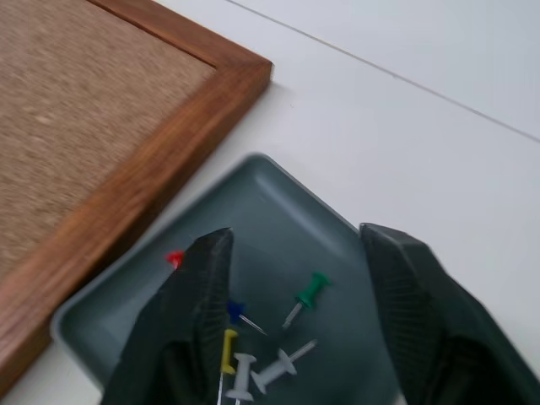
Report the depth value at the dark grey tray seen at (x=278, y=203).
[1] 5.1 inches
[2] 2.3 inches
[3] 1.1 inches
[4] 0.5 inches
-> 1
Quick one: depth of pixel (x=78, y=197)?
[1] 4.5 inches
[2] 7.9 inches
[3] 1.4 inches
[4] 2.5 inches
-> 1
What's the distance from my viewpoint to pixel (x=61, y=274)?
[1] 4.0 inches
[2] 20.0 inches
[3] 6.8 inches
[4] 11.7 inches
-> 1
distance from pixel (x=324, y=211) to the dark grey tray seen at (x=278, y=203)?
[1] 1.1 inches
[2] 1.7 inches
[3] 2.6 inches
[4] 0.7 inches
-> 4
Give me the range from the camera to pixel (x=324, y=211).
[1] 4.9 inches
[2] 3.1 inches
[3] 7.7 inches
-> 1
